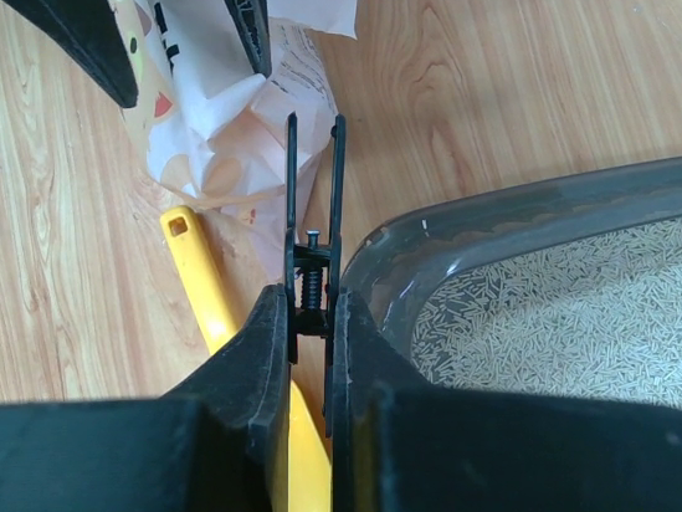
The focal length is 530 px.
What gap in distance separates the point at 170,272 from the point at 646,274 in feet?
0.993

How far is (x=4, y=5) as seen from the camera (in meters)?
0.378

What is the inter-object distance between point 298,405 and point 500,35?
27.0 cm

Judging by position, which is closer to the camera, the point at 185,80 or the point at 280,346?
the point at 280,346

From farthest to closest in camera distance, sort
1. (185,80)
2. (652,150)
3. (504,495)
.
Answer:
(652,150) > (185,80) > (504,495)

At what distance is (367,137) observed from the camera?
356 millimetres

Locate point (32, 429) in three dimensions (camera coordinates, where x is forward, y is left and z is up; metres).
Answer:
(0.033, 0.019, -0.011)

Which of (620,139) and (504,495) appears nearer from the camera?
(504,495)

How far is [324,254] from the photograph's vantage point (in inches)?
5.60

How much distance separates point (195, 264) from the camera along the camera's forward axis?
32.8 centimetres

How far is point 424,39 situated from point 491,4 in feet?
0.162

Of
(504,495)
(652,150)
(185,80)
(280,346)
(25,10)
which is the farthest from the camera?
(652,150)

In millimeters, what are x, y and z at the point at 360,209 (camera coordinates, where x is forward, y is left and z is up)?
(354, -12, 31)

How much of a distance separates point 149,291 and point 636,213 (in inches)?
11.47

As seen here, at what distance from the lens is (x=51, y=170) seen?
369 mm

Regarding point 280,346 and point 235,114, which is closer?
point 280,346

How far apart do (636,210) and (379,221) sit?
152 millimetres

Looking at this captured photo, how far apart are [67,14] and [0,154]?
27.6 cm

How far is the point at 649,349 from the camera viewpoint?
329 mm

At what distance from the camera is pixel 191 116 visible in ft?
0.588

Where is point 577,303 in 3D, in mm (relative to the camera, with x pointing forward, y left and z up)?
(336, -144, -29)

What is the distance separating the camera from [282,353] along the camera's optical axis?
0.102 m

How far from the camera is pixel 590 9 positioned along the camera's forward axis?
35.0 centimetres
